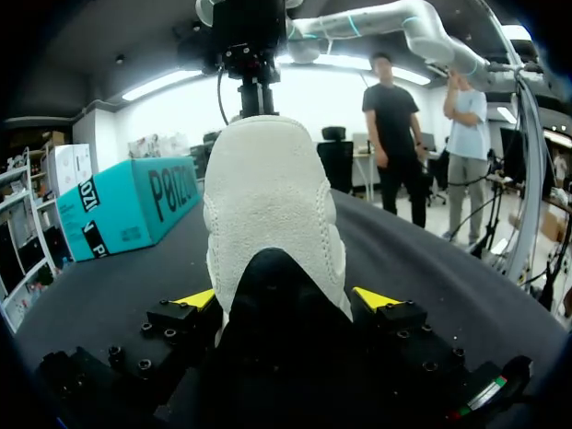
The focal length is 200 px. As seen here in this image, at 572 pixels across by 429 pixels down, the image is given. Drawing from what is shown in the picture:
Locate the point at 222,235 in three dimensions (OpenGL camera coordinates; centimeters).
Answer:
(-2.7, -0.9, -8.0)

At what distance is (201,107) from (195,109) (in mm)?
99

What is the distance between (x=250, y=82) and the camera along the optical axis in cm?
12.6

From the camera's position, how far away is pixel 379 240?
0.686ft

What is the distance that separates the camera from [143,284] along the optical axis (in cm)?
17.5

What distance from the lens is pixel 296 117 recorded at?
2.943 metres

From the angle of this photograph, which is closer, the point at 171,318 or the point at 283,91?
the point at 171,318

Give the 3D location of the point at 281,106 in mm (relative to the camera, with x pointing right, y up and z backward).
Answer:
(-80, 1786, -2857)

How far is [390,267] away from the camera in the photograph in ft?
0.516

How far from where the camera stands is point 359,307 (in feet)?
0.286

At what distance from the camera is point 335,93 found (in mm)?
2900

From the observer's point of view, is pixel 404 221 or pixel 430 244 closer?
pixel 430 244

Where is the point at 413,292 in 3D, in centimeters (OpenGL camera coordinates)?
(10.1, -6.1, -12.1)

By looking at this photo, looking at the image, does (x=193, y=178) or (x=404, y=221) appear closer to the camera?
(x=404, y=221)

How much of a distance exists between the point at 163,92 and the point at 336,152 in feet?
10.203

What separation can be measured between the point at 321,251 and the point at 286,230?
0.67 inches

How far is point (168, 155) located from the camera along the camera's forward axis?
246.4 centimetres

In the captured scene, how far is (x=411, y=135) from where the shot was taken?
110.6 centimetres

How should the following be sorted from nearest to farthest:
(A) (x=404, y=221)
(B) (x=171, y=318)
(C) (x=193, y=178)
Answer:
(B) (x=171, y=318) → (A) (x=404, y=221) → (C) (x=193, y=178)

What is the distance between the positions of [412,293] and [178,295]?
20.8 centimetres

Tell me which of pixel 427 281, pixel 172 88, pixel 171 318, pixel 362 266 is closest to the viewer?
pixel 171 318

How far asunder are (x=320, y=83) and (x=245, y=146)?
3.610 m

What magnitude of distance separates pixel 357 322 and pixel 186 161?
0.608m
